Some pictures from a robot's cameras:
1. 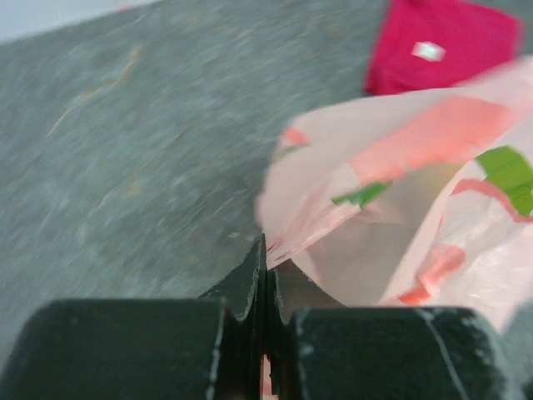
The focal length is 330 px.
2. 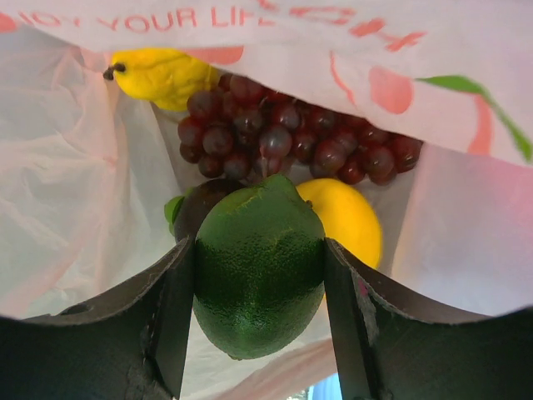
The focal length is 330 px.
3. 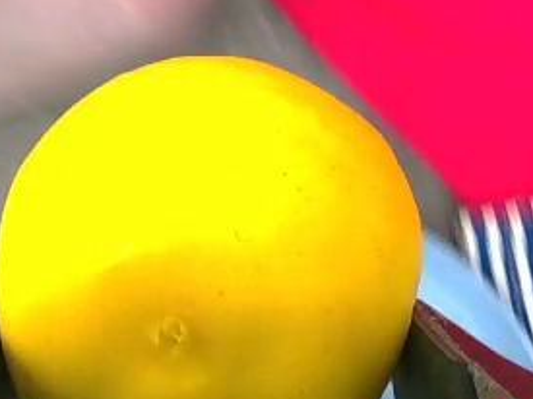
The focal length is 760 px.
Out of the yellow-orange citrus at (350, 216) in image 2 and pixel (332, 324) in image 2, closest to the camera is pixel (332, 324) in image 2.
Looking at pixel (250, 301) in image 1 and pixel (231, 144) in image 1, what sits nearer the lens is pixel (250, 301) in image 1.
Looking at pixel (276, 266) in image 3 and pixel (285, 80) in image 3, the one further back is pixel (285, 80) in image 3.
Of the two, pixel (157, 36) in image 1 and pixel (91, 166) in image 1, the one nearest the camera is pixel (91, 166) in image 1.
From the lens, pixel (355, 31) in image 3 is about 33 centimeters away.
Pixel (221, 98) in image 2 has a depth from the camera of 21 centimeters.
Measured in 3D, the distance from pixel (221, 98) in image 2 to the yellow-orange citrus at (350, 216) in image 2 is 11 centimeters.
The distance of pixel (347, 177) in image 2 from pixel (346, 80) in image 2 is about 9 centimeters.
